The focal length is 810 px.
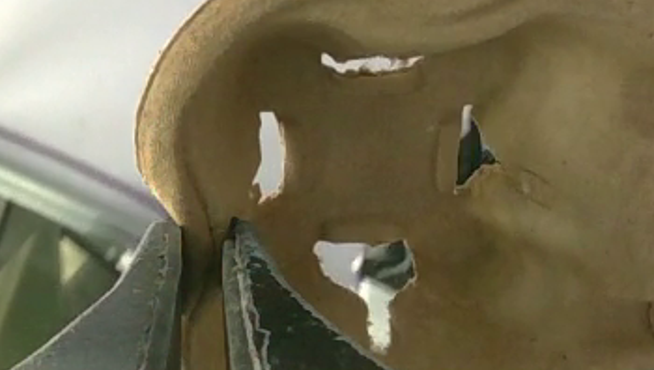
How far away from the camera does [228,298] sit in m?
0.104

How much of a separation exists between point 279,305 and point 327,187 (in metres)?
0.067

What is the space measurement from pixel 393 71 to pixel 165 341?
86 mm

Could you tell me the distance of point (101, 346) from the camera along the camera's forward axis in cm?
8.6

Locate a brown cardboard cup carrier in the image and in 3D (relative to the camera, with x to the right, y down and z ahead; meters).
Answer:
(546, 200), at (0.044, 0.003, 0.173)

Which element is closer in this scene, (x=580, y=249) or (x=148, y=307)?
(x=148, y=307)

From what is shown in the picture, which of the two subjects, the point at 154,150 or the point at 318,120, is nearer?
the point at 154,150

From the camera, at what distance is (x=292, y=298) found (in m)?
0.105

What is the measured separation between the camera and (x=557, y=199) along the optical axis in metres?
0.172

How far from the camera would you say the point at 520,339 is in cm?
17.6

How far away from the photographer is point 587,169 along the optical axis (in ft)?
0.545

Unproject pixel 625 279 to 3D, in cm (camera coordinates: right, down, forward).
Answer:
(6.0, 1.9, 17.5)

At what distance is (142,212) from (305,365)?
0.831 meters

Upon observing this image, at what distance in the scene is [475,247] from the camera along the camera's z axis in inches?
7.10

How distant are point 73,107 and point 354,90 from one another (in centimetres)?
76.4

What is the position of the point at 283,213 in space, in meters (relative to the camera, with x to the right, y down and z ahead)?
(-0.009, 0.006, 0.160)

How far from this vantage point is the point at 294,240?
0.162 m

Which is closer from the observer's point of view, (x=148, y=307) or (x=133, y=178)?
(x=148, y=307)
